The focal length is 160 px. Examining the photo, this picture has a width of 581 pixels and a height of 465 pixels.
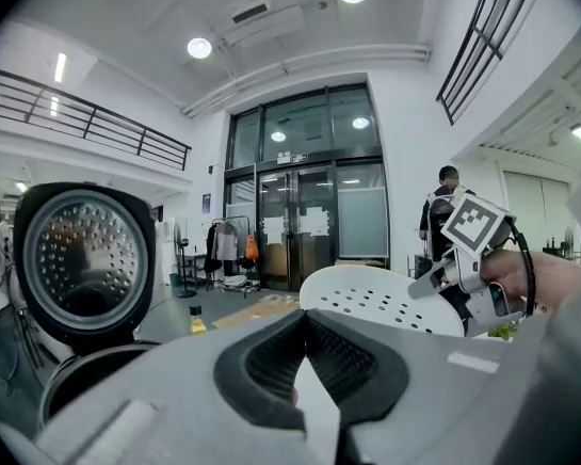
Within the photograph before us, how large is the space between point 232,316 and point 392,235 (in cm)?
280.3

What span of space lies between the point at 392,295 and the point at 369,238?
2740 millimetres

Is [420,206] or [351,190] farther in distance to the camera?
[351,190]

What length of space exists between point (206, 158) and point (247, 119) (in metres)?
1.53

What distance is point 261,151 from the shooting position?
11.828 ft

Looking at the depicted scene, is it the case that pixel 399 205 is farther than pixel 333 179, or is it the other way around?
pixel 333 179

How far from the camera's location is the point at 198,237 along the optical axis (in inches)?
146.87

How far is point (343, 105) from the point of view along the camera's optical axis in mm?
2889

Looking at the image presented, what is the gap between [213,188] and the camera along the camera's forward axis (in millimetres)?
3621

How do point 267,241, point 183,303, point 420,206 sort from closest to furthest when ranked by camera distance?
point 420,206
point 183,303
point 267,241

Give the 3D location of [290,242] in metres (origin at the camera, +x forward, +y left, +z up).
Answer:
(3.218, 0.002, -0.204)

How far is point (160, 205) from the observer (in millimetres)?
4783

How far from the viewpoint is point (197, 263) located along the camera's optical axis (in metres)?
3.58

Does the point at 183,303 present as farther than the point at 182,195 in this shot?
No

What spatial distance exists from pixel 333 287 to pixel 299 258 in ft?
9.53

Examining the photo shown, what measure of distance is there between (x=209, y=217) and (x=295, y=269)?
2.35 metres

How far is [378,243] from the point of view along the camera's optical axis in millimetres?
2635

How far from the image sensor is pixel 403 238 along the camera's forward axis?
2224mm

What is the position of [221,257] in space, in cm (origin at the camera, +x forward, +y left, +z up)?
(319.5, 143.4, -51.4)

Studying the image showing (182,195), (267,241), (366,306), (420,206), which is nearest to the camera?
(366,306)

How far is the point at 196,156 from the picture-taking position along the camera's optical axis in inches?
154.56

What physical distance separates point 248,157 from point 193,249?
8.708 feet

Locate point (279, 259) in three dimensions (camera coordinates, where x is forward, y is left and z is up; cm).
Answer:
(329.9, 22.4, -56.3)
